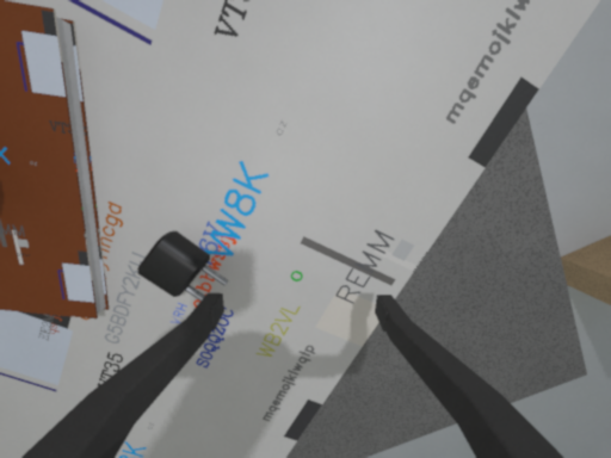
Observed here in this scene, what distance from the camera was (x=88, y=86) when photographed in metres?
0.127

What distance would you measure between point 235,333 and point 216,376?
4.5cm

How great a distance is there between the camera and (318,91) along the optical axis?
13.0 cm

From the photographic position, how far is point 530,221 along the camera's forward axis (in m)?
0.154

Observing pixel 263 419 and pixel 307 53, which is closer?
pixel 307 53

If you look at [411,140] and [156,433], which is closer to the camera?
[411,140]

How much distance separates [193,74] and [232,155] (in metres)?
0.045

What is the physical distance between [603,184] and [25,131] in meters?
1.641

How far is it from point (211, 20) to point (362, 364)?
243 millimetres

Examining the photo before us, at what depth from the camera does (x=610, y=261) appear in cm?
93.7

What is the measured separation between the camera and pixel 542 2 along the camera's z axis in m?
0.120

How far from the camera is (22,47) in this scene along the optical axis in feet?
0.368

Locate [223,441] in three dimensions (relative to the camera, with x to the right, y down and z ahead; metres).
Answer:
(-0.072, 0.188, 0.206)

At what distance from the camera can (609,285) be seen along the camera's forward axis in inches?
35.72

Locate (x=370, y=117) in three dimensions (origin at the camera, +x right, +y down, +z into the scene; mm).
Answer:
(37, -64, 134)

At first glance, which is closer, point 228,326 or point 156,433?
point 228,326

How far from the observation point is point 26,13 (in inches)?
4.27
